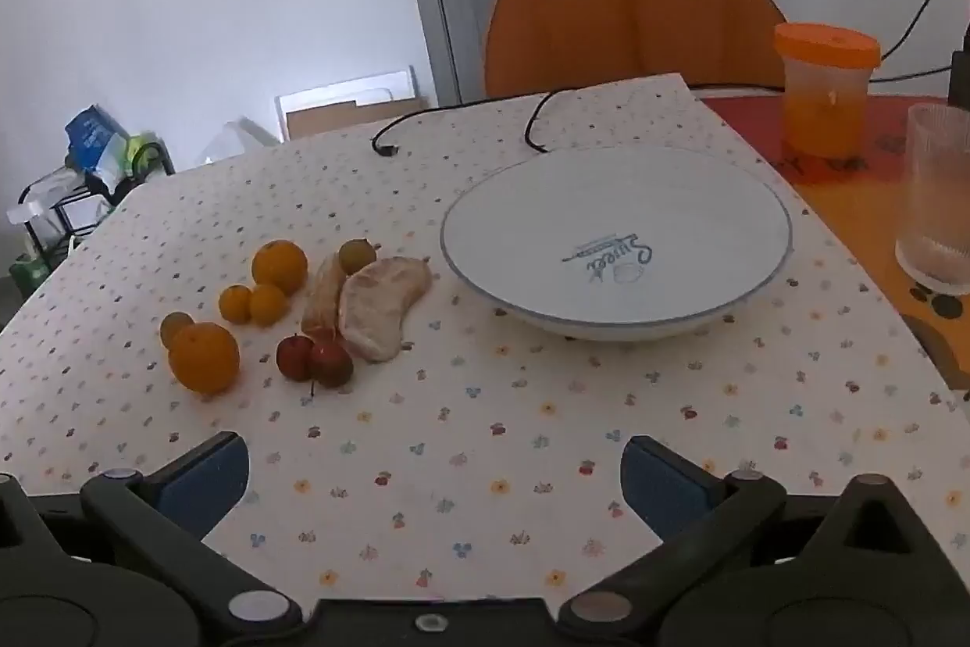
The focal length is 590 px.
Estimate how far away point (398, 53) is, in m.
1.743
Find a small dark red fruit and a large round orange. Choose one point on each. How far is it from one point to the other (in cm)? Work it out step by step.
Small dark red fruit: at (295, 348), depth ≈ 31.6 cm
Large round orange: at (204, 355), depth ≈ 31.1 cm
Offset across the image ≈ 5.3 cm
Depth offset = 31.6 - 31.1 = 0.5 cm
Distance = √(offset across the image² + depth offset²) = √(5.3² + 0.5²) = 5.3 cm
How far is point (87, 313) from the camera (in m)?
0.445
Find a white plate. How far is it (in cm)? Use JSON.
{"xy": [620, 243], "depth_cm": 36.2}
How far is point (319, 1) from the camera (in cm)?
164.2
